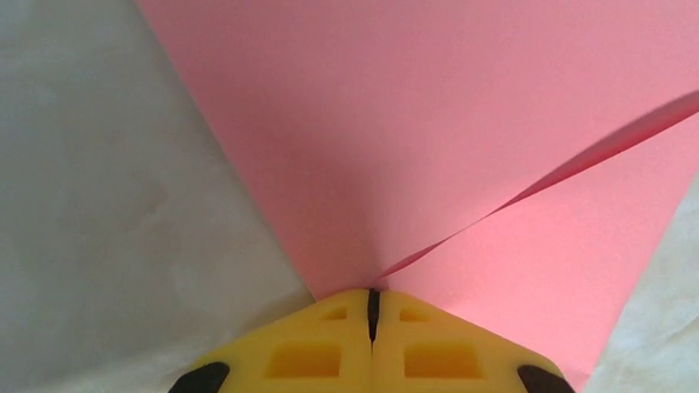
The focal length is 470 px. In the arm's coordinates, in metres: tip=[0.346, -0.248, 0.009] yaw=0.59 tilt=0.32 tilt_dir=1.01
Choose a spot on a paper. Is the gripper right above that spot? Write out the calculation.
Paper: at (414, 45)
Going straight down, the gripper lands at: (372, 314)
Gap right in the image ≈ 0.007 m
Gap up in the image ≈ 0.053 m
Image right, in the arm's axes = (cos(yaw), sin(yaw)) = (cos(0.59), sin(0.59)) = (0.831, 0.556)
Image up, in the arm's axes = (-sin(yaw), cos(yaw)) = (-0.556, 0.831)
Move = gap right × image right + gap up × image up = 0.007 × (0.831, 0.556) + 0.053 × (-0.556, 0.831) = (-0.024, 0.048) m
Target = tip + move = (0.346, -0.248) + (-0.024, 0.048) = (0.322, -0.200) m
Length of the move = √((-0.024)² + 0.048²) = 0.054 m
Lined up (within 0.02 m)? 0.054 ≥ 0.02, so no
